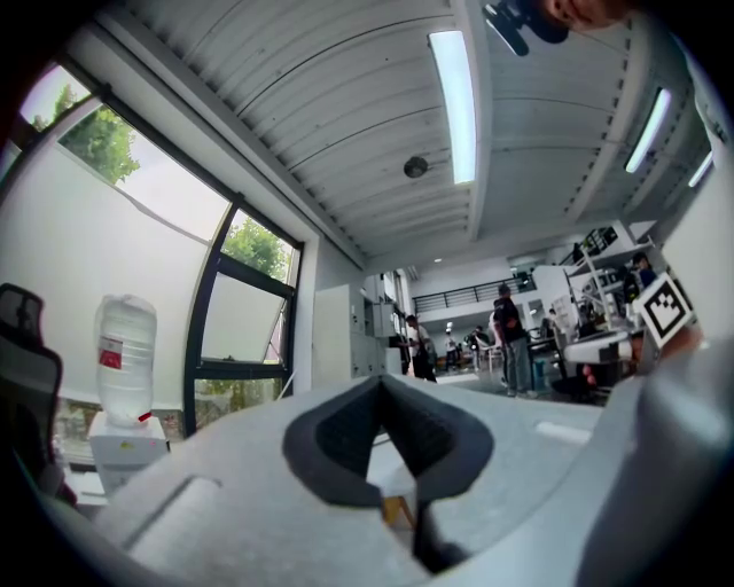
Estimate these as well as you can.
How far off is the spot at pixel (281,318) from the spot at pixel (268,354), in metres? Best guess: 0.400 metres.
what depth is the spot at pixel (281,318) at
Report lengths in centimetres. Estimated at 169.9 centimetres.
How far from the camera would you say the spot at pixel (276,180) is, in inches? It's about 51.0 inches away.
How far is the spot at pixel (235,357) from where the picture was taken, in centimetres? The spot at pixel (235,357) sits about 119.7 centimetres away.
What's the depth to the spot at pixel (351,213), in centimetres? I'd say 205.3 centimetres.
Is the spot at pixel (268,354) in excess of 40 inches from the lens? Yep
